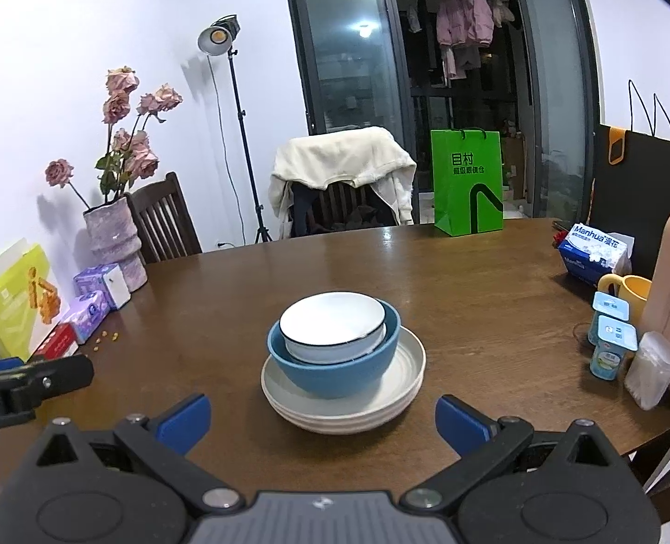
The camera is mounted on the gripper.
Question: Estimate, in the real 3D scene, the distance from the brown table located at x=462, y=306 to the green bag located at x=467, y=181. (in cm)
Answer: I get 40.2cm.

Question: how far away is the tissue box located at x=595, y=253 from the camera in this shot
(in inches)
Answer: 20.2in.

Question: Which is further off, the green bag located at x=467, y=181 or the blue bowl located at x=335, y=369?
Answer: It would be the green bag.

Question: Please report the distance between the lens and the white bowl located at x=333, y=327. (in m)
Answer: Its depth is about 0.351m.

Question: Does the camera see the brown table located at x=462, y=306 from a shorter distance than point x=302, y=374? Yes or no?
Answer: no

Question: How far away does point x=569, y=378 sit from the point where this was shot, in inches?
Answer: I'd estimate 14.6in.

